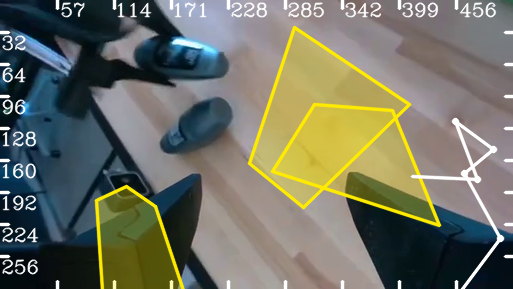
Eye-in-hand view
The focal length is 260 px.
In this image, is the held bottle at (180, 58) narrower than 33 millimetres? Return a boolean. False
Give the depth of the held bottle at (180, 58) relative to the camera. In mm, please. 251 millimetres
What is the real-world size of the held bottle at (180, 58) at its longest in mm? 95 millimetres
